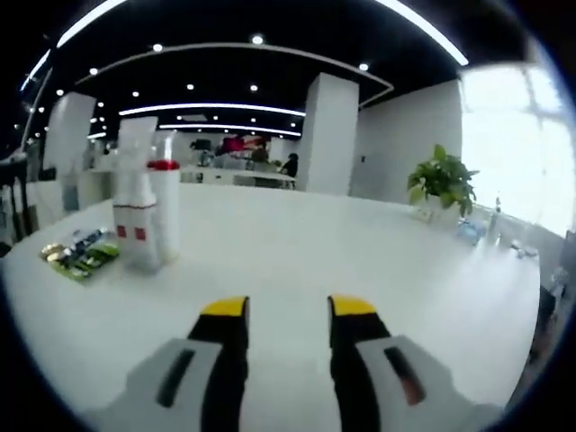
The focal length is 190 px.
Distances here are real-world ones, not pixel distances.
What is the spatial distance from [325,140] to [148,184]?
2751 millimetres

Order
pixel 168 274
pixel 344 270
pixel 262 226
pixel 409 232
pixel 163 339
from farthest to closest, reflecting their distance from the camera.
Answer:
pixel 409 232, pixel 262 226, pixel 344 270, pixel 168 274, pixel 163 339

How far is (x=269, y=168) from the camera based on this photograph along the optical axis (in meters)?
3.732

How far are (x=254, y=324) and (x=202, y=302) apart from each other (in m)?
0.057

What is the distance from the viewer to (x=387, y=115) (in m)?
2.682

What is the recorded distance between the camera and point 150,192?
0.539ft

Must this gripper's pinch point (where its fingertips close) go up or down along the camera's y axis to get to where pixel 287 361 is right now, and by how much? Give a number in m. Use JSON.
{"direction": "down", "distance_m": 0.054}

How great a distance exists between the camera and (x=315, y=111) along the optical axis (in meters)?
2.522

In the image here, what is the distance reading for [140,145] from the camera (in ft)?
0.544

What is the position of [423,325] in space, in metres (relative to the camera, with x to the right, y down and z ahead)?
(0.145, 0.119, 0.139)

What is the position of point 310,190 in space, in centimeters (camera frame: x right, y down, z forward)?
(30.6, -36.2, 276.0)

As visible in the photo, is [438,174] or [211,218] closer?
[211,218]

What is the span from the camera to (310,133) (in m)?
2.697

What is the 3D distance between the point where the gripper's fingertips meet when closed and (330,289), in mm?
98

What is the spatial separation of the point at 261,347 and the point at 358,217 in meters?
0.566

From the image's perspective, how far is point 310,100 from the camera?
2.764 m

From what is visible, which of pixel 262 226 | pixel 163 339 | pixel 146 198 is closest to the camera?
pixel 163 339

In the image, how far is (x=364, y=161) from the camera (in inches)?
130.86

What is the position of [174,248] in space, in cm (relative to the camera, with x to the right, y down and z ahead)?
(-15.0, 4.4, 21.1)

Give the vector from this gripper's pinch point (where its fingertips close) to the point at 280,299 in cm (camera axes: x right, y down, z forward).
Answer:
(-2.1, 3.4, 5.8)

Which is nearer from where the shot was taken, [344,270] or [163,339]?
[163,339]

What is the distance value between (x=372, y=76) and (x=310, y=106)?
46.83 inches

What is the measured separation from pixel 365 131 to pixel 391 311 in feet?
12.816

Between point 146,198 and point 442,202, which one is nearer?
point 146,198

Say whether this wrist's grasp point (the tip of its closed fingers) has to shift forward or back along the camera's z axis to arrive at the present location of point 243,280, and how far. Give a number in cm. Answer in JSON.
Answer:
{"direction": "forward", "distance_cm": 8.2}

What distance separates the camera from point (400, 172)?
2404mm

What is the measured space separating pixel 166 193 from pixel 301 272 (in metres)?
0.198
